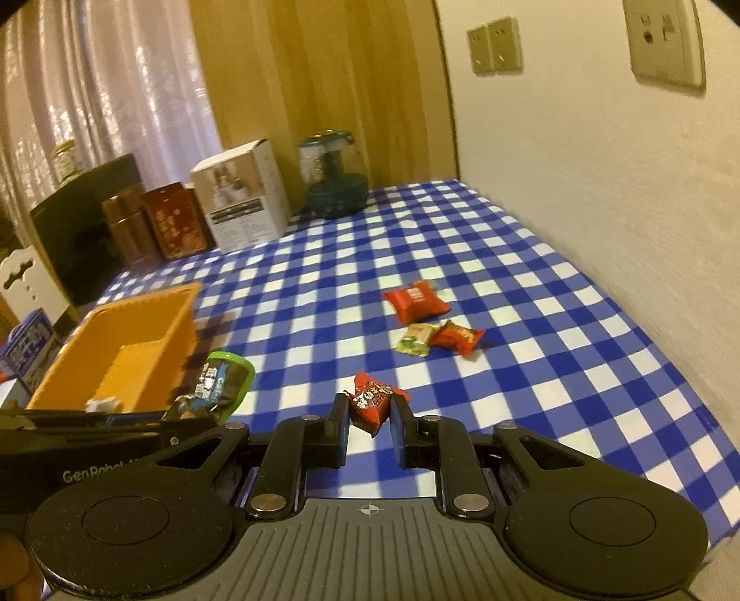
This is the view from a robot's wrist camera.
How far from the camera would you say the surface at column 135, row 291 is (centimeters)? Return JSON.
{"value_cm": 59.7}

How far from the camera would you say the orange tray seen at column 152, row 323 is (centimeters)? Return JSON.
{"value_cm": 43.1}

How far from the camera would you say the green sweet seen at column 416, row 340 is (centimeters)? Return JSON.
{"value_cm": 33.0}

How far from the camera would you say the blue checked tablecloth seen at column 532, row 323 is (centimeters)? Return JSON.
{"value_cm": 32.9}

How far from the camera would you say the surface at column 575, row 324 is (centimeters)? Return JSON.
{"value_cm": 31.3}

